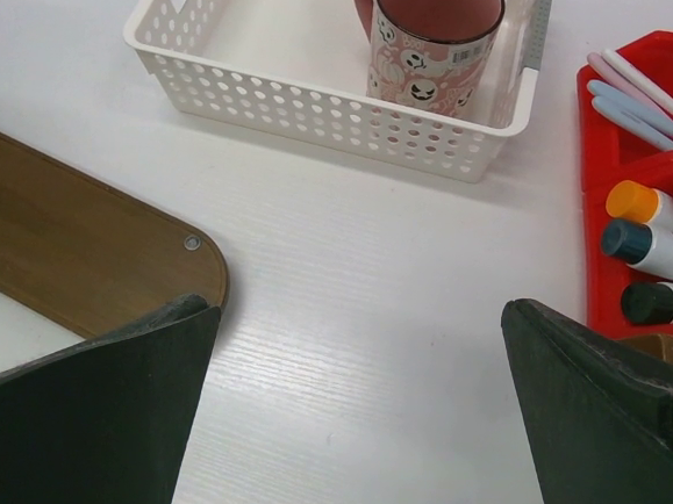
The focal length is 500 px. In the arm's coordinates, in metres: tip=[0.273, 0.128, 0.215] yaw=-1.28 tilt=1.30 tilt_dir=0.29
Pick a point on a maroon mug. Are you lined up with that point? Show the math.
Maroon mug: at (430, 14)
Going straight down, the gripper lands at: (356, 398)
Offset right in the image ~ 0.045 m
Offset up in the image ~ 0.227 m
Image right, in the arm's axes = (cos(yaw), sin(yaw)) = (cos(-1.28), sin(-1.28)) = (0.287, -0.958)
Image up, in the arm's axes = (-sin(yaw), cos(yaw)) = (0.958, 0.287)
Move = offset right * image right + offset up * image up = 0.045 * (0.287, -0.958) + 0.227 * (0.958, 0.287) = (0.230, 0.022) m
Target = tip + move = (0.273, 0.128) + (0.230, 0.022) = (0.503, 0.150) m
Distance to move = sqrt(0.230**2 + 0.022**2) = 0.231 m
Lined up (within 0.02 m)? 0.231 >= 0.02, so no
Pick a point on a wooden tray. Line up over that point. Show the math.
Wooden tray: at (81, 252)
Going straight down, the gripper lands at: (356, 398)
Offset right in the image ~ -0.194 m
Offset up in the image ~ 0.094 m
Image right, in the arm's axes = (cos(yaw), sin(yaw)) = (cos(-1.28), sin(-1.28)) = (0.287, -0.958)
Image up, in the arm's axes = (-sin(yaw), cos(yaw)) = (0.958, 0.287)
Move = offset right * image right + offset up * image up = -0.194 * (0.287, -0.958) + 0.094 * (0.958, 0.287) = (0.034, 0.213) m
Target = tip + move = (0.273, 0.128) + (0.034, 0.213) = (0.307, 0.341) m
Distance to move = sqrt(0.034**2 + 0.213**2) = 0.216 m
Lined up already (within 0.02 m)? 0.216 >= 0.02, so no
